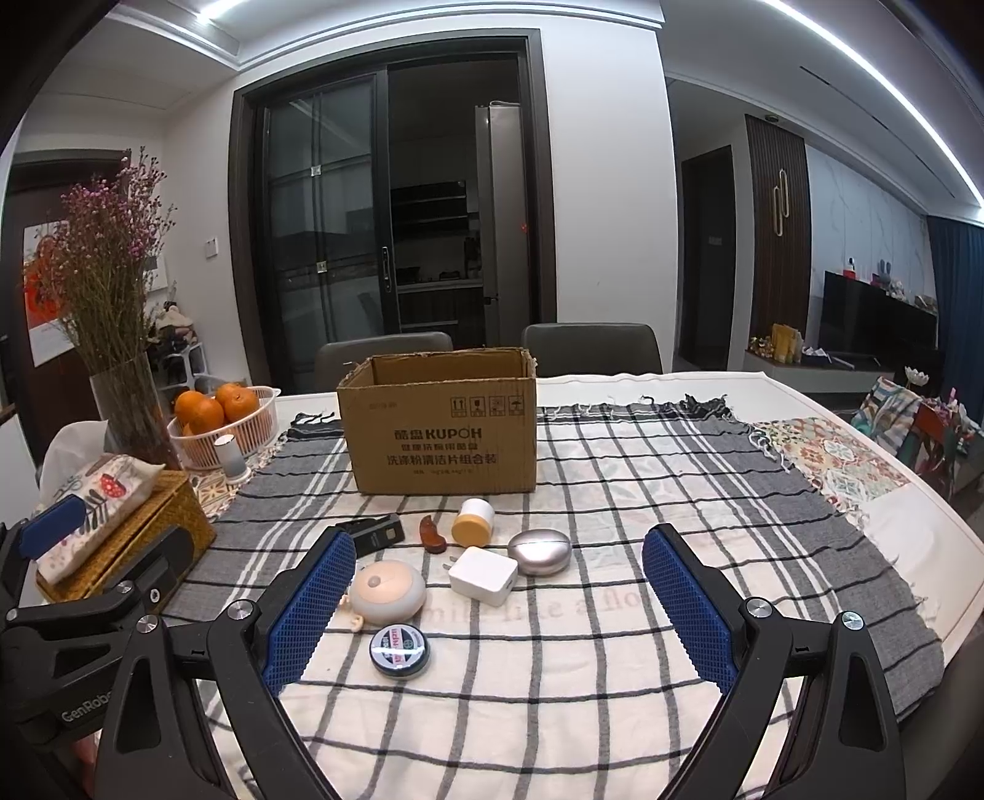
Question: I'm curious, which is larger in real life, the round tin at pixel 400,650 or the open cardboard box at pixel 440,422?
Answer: The open cardboard box.

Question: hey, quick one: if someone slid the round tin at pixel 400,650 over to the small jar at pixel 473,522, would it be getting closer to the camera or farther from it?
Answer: Farther.

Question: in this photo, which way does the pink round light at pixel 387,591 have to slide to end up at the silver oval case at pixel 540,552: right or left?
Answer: Right.

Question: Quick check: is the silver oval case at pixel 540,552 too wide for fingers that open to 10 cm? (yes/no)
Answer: No.

